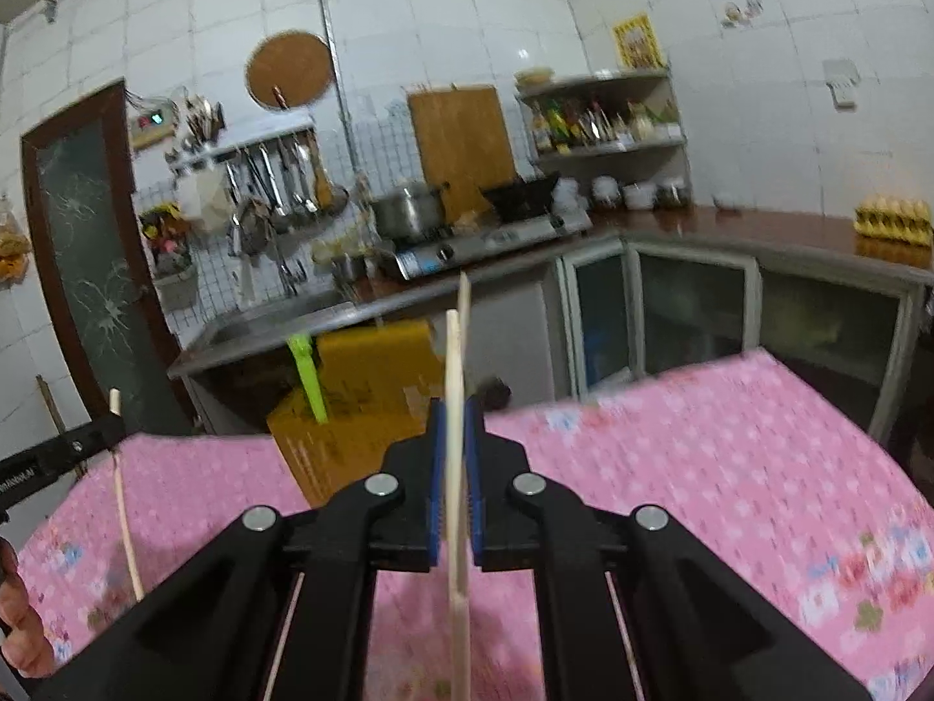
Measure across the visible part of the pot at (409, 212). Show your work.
Real size ~ 24.3 cm
Edges: (372, 208), (445, 213)
Apparent size = sqrt((445 - 372)**2 + (213 - 208)**2) = 73 px
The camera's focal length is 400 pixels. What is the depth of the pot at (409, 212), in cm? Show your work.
Depth = focal length * real size / apparent size = 400 * 24.3 / 73 = 133.2 cm
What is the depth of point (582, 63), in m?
1.797
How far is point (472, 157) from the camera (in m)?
1.648
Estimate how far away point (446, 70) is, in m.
1.555
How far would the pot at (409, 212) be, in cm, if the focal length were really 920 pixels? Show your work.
Depth = focal length * real size / apparent size = 920 * 24.3 / 73 = 306.2 cm
